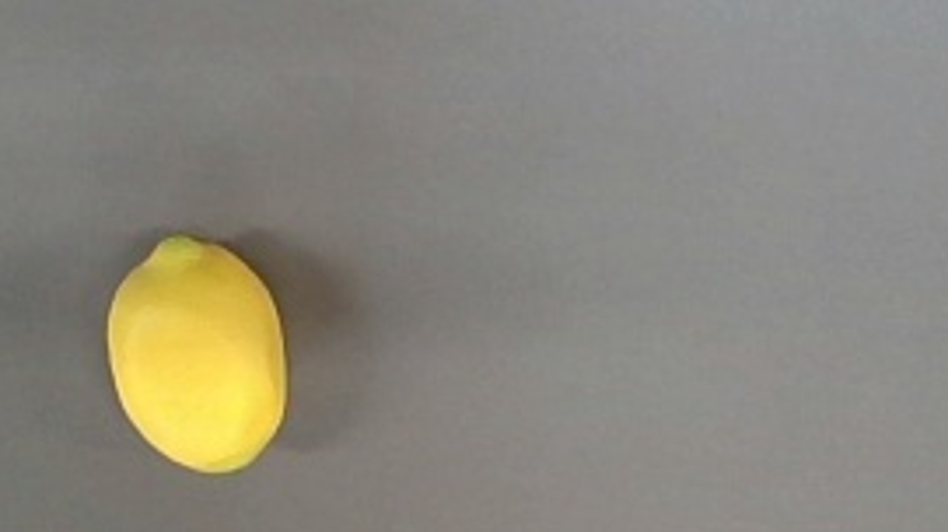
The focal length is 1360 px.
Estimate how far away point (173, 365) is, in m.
0.483
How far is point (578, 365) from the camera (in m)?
0.542
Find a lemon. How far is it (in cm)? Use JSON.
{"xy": [197, 362], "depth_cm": 48.2}
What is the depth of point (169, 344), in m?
0.481
